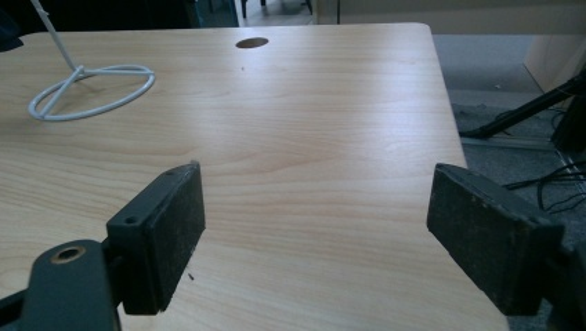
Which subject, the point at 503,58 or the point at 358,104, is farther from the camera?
the point at 503,58

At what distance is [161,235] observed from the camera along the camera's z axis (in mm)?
69

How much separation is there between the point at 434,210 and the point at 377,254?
74mm

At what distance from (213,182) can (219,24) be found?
1.844 metres

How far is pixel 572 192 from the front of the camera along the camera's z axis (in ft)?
3.486

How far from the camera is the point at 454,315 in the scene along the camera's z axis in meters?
0.132

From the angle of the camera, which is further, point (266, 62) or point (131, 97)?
point (266, 62)

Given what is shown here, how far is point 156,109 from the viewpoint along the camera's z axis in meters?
0.308

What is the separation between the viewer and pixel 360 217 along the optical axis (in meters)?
0.178

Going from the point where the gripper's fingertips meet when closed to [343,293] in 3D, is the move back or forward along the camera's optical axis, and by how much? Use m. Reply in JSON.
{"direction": "forward", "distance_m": 0.032}

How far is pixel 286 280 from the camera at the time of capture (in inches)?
5.96

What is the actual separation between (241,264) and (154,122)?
19.1 centimetres

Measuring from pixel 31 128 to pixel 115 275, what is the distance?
0.333 meters

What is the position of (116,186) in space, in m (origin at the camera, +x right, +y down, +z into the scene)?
(-0.129, 0.016, 0.219)

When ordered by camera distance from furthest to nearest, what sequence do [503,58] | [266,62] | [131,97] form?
[503,58] → [266,62] → [131,97]

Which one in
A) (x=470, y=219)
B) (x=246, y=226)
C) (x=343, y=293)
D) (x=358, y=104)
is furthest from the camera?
(x=358, y=104)

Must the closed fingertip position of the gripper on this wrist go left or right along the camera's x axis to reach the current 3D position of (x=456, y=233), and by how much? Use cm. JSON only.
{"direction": "right", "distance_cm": 3.7}

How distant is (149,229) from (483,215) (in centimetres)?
7.8

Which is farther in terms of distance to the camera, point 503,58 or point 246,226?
point 503,58

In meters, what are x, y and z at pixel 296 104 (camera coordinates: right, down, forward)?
(0.004, -0.059, 0.291)

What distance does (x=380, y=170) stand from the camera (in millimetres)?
208

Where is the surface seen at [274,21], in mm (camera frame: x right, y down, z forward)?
(-182, -1458, 3029)

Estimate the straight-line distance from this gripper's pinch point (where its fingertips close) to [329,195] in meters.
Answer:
0.084

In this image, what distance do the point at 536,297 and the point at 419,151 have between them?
0.165 m

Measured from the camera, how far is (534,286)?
6.4 cm

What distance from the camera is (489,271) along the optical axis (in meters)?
0.071

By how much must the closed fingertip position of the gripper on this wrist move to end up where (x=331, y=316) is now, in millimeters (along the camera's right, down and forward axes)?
(9, 63, 24)
